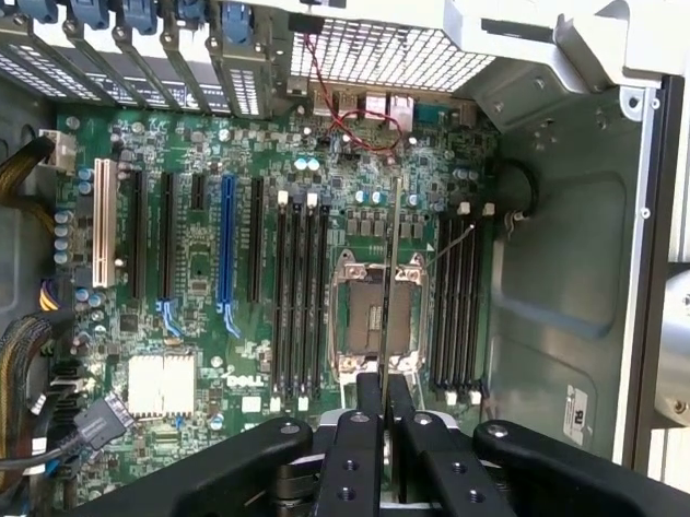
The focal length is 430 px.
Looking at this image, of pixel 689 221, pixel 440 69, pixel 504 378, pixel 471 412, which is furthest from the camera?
pixel 689 221

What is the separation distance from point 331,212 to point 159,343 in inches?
6.30

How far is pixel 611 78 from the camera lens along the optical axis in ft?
0.642

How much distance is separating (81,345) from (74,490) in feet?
0.351

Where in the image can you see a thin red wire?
(338, 119)

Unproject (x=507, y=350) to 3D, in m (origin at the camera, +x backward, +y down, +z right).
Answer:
(-0.331, 0.071, 0.126)

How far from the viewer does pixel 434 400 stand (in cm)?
35.0

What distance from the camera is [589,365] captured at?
0.782 ft

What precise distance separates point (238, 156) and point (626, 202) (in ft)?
0.805

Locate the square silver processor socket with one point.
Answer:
(375,313)

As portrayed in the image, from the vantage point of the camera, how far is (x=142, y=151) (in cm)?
30.5

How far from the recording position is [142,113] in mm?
305

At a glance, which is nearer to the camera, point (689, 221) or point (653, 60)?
point (653, 60)

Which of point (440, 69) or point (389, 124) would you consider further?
point (389, 124)

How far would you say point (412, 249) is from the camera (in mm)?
340

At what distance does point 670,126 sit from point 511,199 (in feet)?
0.431

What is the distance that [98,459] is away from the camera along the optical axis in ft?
1.021

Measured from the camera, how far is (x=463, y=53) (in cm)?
19.9

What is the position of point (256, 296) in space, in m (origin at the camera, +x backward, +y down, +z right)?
(-0.314, 0.028, -0.065)

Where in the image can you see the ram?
(387, 279)
